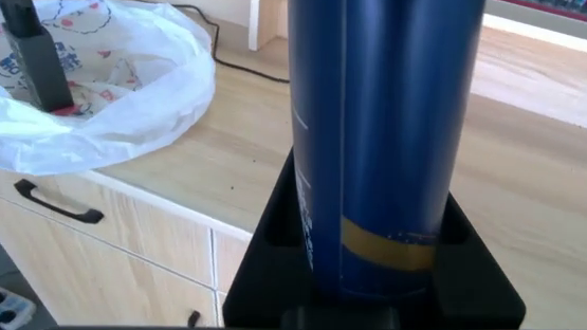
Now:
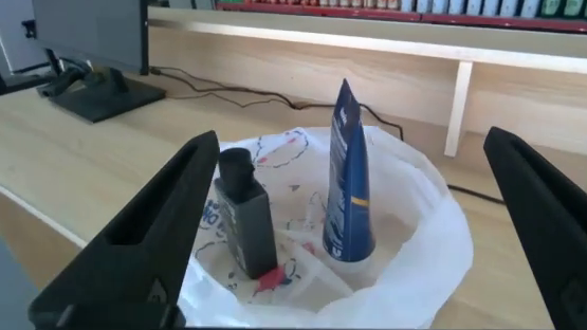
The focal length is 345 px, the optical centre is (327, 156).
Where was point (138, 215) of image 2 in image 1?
on the gripper
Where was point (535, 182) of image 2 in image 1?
on the gripper
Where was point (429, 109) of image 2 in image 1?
[244, 13]
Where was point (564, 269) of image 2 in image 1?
on the gripper
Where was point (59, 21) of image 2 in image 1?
out of view
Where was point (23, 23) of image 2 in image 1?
out of view
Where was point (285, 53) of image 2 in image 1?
out of view
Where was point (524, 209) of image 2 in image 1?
on the gripper
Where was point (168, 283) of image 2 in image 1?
on the gripper
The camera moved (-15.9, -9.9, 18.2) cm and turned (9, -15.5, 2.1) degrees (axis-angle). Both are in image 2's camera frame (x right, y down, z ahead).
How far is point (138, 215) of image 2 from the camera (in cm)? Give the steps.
Match in image 1: it moves with the camera, so can't triangulate
Depth ≈ 8.4 cm
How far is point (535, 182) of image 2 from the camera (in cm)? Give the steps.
Match in image 1: it moves with the camera, so can't triangulate
Depth ≈ 9.6 cm
